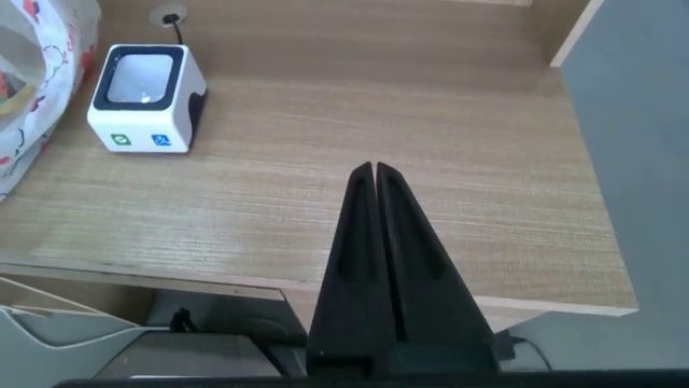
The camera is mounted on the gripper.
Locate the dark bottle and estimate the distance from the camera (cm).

I don't see any dark bottle in this image.

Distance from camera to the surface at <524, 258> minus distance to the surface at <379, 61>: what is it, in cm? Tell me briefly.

Close to -14 cm.

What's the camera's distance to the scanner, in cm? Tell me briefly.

The depth is 37 cm.

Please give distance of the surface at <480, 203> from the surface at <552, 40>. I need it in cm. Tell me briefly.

Approximately 29 cm.

